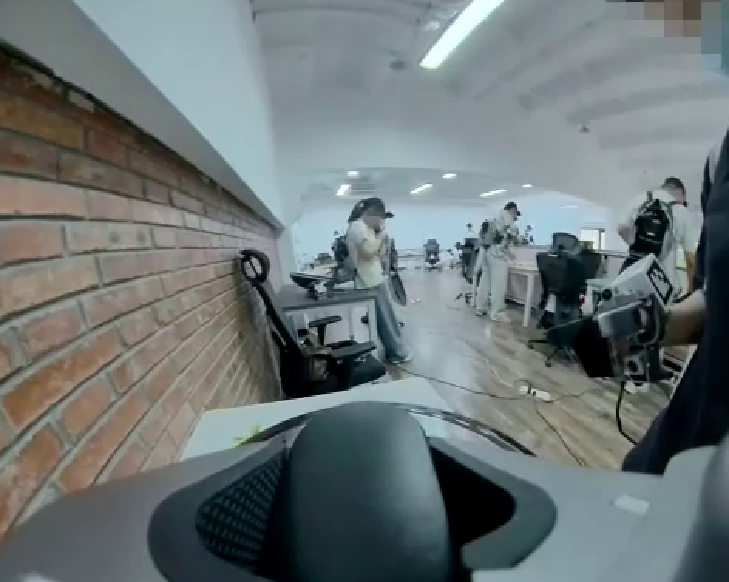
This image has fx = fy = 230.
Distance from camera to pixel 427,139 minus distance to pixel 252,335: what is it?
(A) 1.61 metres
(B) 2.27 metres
A
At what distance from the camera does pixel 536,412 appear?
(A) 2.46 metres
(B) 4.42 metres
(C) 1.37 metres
C
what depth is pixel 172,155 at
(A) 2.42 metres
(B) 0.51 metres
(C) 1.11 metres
B
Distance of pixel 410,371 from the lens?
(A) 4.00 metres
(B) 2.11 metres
B
